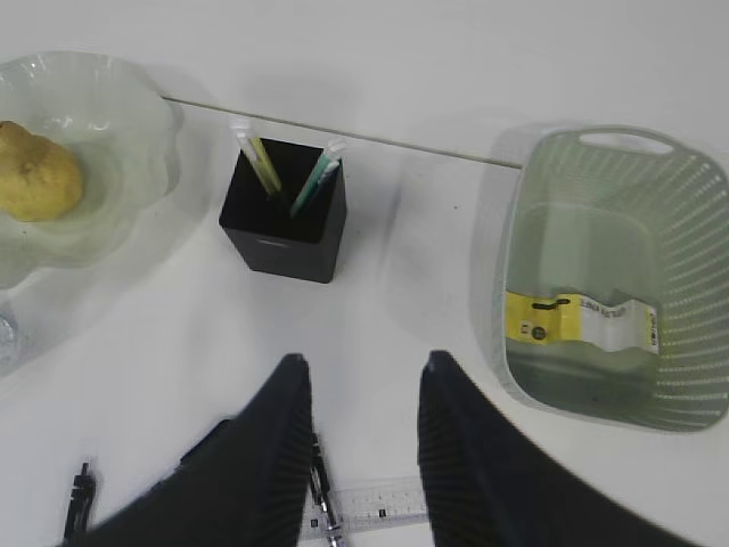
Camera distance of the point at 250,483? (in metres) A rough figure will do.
Maybe 0.07 metres.
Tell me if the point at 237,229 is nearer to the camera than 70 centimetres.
Yep
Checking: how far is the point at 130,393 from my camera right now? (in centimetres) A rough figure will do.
It's about 45 centimetres away.
